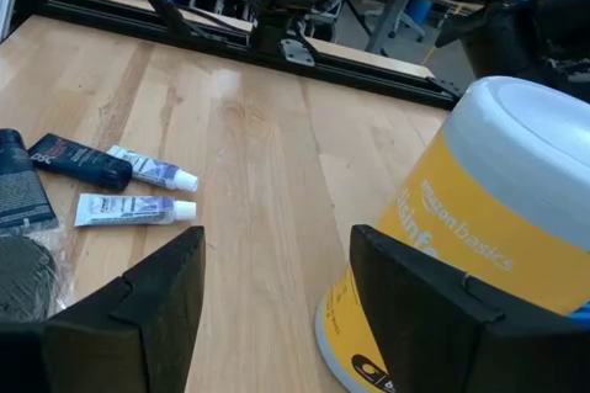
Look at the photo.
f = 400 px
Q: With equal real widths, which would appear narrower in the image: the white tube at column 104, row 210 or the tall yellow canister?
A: The white tube
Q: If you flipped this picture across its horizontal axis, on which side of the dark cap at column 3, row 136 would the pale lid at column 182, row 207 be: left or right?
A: Right
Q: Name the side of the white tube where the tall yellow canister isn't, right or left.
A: Left
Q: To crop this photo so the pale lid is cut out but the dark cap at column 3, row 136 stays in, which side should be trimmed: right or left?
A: Right
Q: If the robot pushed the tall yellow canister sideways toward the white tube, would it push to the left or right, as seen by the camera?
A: Left
